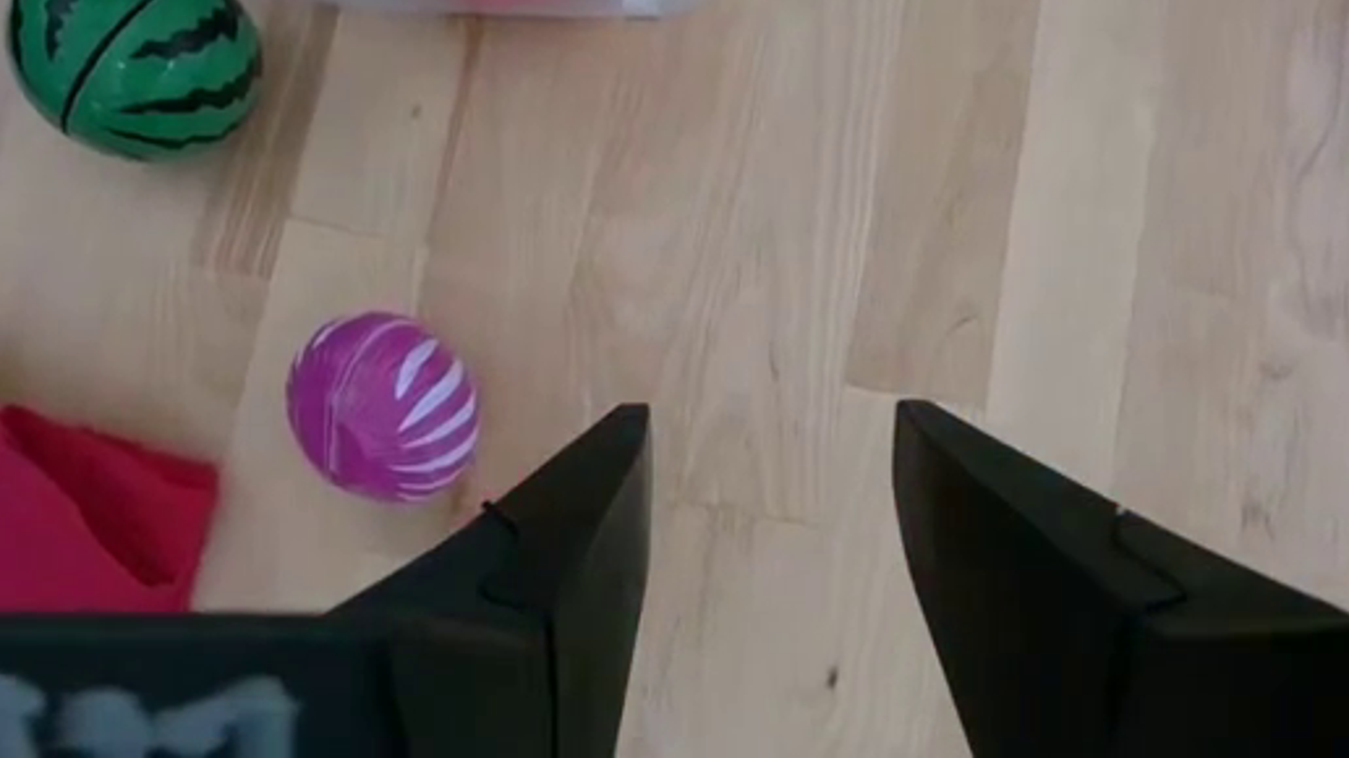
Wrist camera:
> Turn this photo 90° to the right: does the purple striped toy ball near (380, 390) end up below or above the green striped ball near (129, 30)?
below
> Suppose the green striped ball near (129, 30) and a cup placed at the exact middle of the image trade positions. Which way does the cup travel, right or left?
left
